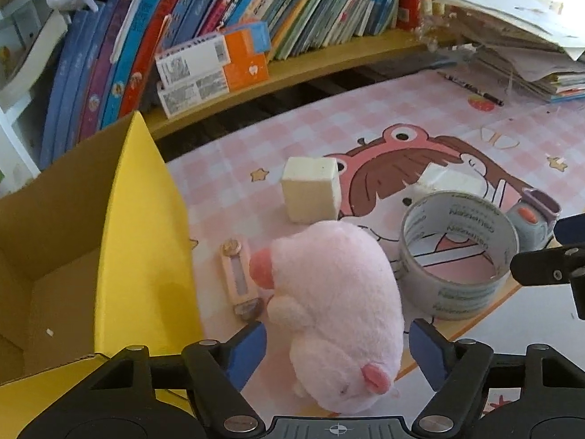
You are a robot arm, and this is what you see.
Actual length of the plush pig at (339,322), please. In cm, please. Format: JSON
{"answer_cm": 10.0}
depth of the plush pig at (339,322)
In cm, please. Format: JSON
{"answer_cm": 16.0}
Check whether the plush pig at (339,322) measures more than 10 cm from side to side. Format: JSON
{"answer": false}
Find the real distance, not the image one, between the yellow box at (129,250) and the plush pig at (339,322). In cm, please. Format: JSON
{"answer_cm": 11.6}
